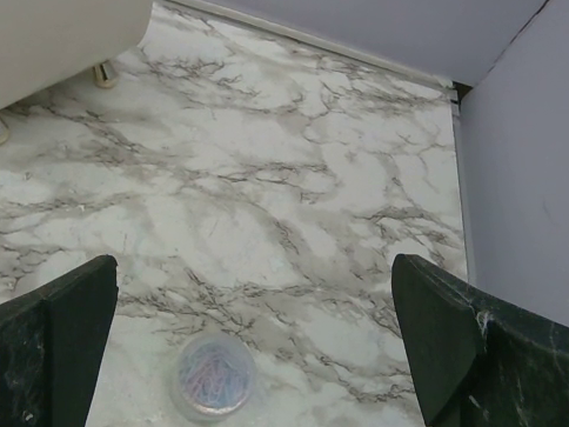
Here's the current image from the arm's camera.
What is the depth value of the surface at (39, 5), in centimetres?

31.2 cm

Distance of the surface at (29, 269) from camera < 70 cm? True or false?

true

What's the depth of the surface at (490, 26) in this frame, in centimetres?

60.0 cm

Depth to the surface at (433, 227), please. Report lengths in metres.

0.525 m

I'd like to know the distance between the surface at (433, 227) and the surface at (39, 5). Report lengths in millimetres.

430 mm

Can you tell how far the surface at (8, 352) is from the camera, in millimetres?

85 mm

